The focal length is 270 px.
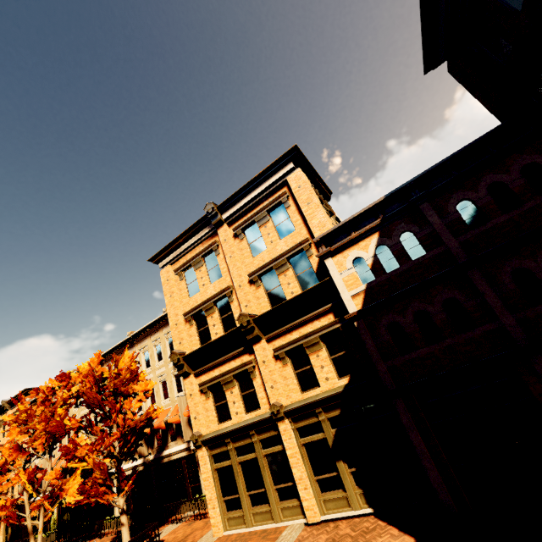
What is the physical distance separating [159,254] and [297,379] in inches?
463

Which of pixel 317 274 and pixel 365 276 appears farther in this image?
pixel 317 274

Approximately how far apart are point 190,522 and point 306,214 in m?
18.2

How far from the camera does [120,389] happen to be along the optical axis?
14688 mm

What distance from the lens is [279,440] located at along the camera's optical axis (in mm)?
11695

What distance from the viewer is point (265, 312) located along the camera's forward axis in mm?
12570

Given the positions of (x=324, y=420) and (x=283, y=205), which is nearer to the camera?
(x=324, y=420)

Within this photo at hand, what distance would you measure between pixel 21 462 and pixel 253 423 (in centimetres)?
2019

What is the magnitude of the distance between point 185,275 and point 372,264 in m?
11.3

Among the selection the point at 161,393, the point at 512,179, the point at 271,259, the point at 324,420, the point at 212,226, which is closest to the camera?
the point at 512,179

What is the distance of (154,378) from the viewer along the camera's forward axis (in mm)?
22203

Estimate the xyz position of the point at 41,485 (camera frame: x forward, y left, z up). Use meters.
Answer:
(28.05, 23.71, -22.22)

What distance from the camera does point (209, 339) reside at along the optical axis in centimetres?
1494

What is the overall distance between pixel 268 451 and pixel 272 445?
0.32 m

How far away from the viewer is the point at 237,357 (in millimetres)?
13719

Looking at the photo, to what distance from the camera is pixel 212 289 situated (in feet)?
50.6

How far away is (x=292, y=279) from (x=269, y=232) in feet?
9.62

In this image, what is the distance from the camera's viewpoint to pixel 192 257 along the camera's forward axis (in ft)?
54.0

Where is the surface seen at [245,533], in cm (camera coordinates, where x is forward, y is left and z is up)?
(1143, 109, -1105)

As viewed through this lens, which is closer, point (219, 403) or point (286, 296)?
point (286, 296)

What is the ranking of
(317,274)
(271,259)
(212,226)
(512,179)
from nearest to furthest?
(512,179)
(317,274)
(271,259)
(212,226)

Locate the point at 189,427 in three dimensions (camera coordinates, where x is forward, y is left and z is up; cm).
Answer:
(1888, 569, -1088)

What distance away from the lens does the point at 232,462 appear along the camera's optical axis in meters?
12.5
